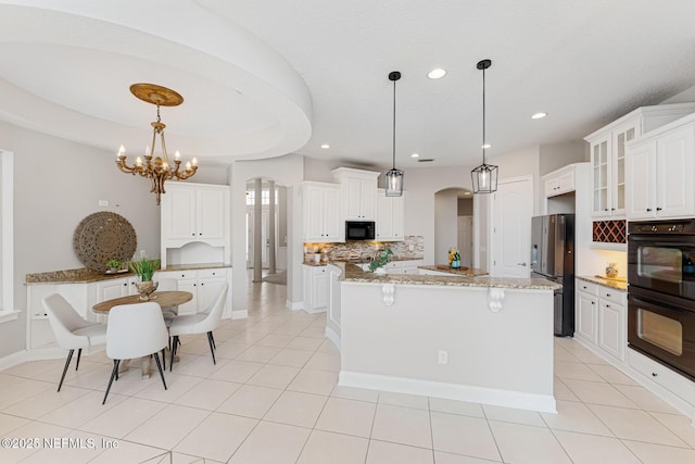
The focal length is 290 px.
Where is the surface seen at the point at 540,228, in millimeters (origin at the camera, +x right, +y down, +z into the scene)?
(2868, -48, 4305)

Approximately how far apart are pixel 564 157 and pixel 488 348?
12.2ft

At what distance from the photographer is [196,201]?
4.91m

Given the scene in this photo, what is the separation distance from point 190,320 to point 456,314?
2.94 meters

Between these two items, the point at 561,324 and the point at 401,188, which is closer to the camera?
the point at 401,188

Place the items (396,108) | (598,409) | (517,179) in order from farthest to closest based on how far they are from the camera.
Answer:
(517,179) → (396,108) → (598,409)

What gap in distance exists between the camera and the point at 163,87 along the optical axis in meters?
2.88

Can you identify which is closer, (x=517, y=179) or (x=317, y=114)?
(x=317, y=114)

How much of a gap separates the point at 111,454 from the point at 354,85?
3508 mm

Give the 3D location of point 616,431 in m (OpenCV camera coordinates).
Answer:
(2.00, 1.49, 2.16)

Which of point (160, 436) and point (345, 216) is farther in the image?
point (345, 216)

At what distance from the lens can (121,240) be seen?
173 inches

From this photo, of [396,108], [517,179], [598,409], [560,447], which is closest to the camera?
[560,447]

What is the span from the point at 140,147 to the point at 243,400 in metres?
3.74

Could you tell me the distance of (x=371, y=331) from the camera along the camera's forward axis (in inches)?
111

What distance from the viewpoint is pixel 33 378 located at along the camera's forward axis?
299 centimetres

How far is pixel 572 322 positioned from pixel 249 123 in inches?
205

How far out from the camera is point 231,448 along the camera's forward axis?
6.61 ft

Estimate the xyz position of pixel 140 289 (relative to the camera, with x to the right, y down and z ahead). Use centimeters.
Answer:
(-222, 62, 311)

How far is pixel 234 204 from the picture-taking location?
515cm

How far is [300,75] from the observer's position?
2.67 meters

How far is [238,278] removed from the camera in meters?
5.17

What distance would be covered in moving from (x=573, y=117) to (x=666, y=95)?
2.55 ft
